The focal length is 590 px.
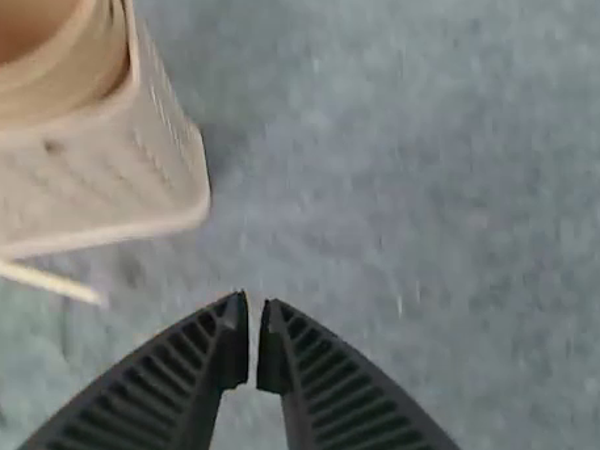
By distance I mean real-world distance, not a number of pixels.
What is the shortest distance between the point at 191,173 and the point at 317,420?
23.0 centimetres

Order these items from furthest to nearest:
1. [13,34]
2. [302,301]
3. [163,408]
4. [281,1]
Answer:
[281,1] → [302,301] → [13,34] → [163,408]

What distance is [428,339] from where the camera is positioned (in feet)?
1.09

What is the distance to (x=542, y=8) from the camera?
0.39m

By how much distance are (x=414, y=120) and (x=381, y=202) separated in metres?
0.06

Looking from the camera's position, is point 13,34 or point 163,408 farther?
point 13,34

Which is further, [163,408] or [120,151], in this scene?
[120,151]

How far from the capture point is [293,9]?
1.302 ft

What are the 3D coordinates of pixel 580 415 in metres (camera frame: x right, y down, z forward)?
(0.149, 0.101, 0.320)

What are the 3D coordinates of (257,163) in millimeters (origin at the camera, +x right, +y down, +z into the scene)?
(-26, -38, 366)

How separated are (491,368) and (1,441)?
0.27 m

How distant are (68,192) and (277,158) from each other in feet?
0.43

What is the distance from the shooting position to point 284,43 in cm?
39.0

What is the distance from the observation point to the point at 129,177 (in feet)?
0.91

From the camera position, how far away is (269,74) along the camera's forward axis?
383mm

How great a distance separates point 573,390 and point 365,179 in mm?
162

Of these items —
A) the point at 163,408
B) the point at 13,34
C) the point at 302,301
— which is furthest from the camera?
the point at 302,301

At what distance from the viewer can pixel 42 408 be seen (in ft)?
1.09

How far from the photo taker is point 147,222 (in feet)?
1.14

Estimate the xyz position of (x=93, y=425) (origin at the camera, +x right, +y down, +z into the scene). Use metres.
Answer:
(-0.031, 0.030, 0.089)

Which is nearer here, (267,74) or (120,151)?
(120,151)

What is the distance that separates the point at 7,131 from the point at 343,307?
0.656ft

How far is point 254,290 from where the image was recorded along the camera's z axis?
345 millimetres
